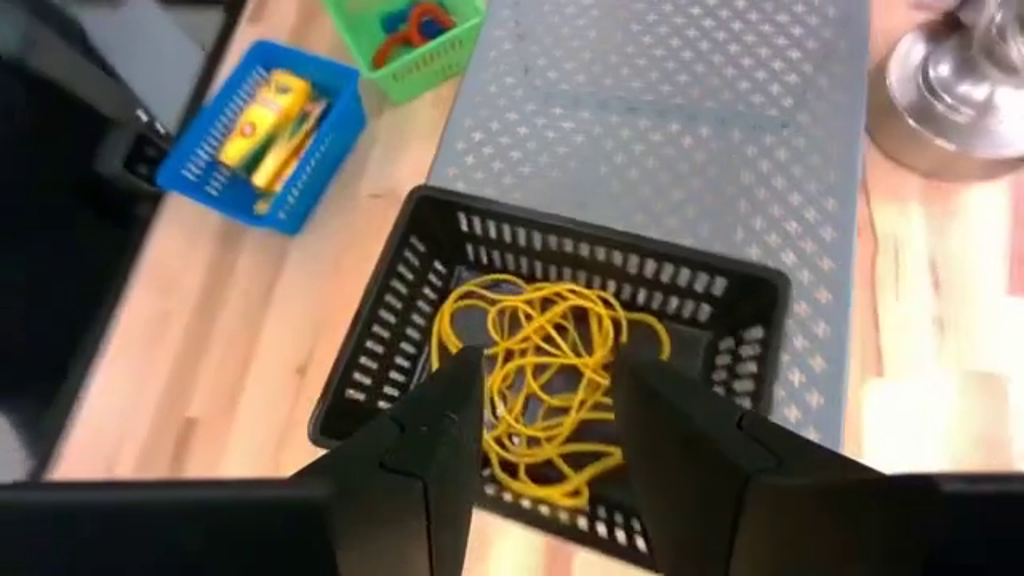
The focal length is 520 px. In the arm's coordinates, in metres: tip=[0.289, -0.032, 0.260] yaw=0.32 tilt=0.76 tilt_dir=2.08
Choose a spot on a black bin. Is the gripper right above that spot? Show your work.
Black bin: pixel (552, 392)
Spot straight below the gripper: (586, 437)
Offset right in the picture ≈ -0.014 m
Offset up in the picture ≈ 0.021 m
Picture right, in the arm's axes = (cos(yaw), sin(yaw)) = (cos(0.32), sin(0.32)) = (0.949, 0.315)
Picture up, in the arm's axes = (-sin(yaw), cos(yaw)) = (-0.315, 0.949)
Move = offset right × picture right + offset up × picture up = -0.014 × (0.949, 0.315) + 0.021 × (-0.315, 0.949) = (-0.020, 0.016) m
Goal = tip + move = (0.289, -0.032) + (-0.020, 0.016) = (0.269, -0.016) m
Distance to move = √((-0.020)² + 0.016²) = 0.026 m
Lined up (within 0.02 m)? 0.026 ≥ 0.02, so no
